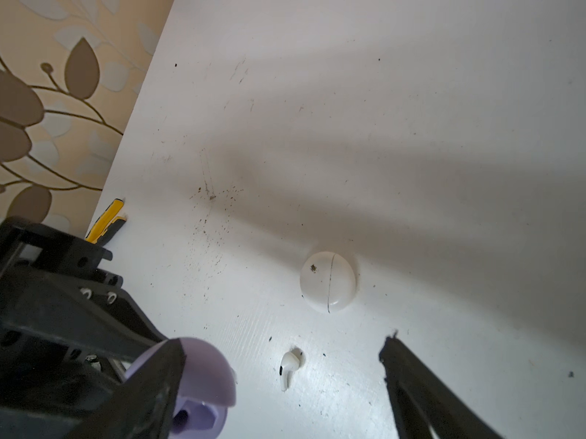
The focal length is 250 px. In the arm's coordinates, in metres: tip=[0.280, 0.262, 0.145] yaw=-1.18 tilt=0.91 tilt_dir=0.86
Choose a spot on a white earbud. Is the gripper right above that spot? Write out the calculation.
White earbud: pixel (291, 361)
Going straight down, the gripper lands at: (362, 324)
Gap right in the picture: about -0.065 m
Gap up in the picture: about -0.032 m
Picture right, in the arm's axes = (cos(yaw), sin(yaw)) = (cos(-1.18), sin(-1.18)) = (0.381, -0.925)
Picture up, in the arm's axes = (-sin(yaw), cos(yaw)) = (0.925, 0.381)
Move = gap right * picture right + gap up * picture up = -0.065 * (0.381, -0.925) + (-0.032) * (0.925, 0.381) = (-0.054, 0.048) m
Goal = tip + move = (0.280, 0.262) + (-0.054, 0.048) = (0.226, 0.310) m
Length of the move = sqrt((-0.054)^2 + 0.048^2) = 0.072 m
Lined up (within 0.02 m)? 0.072 >= 0.02, so no
